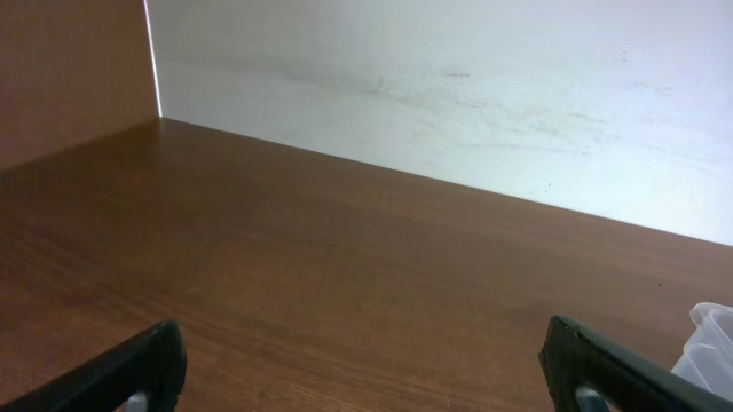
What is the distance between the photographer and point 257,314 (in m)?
0.321

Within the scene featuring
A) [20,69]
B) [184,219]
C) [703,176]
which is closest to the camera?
[184,219]

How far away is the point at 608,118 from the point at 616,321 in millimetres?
299

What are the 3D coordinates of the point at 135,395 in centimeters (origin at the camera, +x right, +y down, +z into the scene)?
(-4.8, 3.9, 7.7)

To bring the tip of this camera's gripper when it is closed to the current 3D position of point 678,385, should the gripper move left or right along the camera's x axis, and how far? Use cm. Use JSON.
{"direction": "right", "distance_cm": 5.2}

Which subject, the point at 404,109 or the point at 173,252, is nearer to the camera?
the point at 173,252

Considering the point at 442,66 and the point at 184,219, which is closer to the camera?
the point at 184,219

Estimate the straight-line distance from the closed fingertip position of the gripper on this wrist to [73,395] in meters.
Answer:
0.059

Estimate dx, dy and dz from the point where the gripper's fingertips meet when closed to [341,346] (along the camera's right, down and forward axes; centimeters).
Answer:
(-2.0, 8.1, 20.9)

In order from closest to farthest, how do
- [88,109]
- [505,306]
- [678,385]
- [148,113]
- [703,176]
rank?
1. [678,385]
2. [505,306]
3. [703,176]
4. [88,109]
5. [148,113]

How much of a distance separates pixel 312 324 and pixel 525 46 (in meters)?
0.463

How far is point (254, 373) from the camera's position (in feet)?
0.892

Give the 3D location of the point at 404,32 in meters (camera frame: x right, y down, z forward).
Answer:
(0.055, -0.257, 0.547)

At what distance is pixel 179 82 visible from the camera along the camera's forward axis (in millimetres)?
686

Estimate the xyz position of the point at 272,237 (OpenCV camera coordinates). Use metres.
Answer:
(-0.109, 0.035, 0.422)

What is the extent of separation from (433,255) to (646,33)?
1.307 ft

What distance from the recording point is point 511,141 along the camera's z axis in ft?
1.886

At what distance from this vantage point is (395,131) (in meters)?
0.616

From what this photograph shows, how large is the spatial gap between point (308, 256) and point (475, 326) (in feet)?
0.601

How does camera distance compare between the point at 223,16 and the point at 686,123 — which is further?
the point at 223,16

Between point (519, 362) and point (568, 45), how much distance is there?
0.423 m

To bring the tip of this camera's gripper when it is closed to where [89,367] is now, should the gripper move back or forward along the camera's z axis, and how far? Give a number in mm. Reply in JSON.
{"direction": "back", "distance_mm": 27}

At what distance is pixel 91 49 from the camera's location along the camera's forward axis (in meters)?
0.577

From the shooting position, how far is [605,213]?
1.926ft

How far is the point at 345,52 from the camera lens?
1.911ft

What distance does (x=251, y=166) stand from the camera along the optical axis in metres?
0.582

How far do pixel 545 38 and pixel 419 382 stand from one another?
0.472 meters
